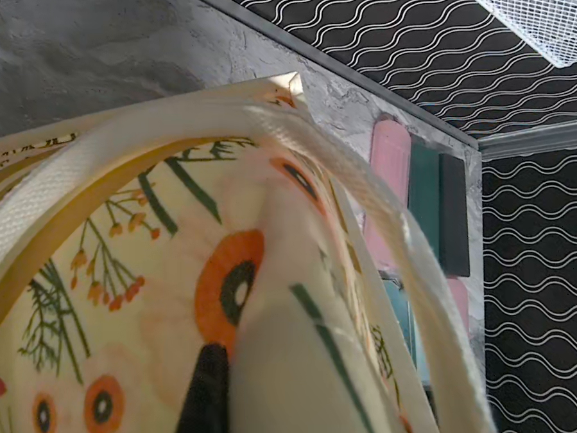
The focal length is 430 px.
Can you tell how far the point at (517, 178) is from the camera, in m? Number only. 0.944
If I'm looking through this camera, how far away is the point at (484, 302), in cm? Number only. 95.5
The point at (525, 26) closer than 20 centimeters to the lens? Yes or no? no
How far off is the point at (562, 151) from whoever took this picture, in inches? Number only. 34.9
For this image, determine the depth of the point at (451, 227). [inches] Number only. 31.9
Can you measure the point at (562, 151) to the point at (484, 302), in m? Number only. 0.312
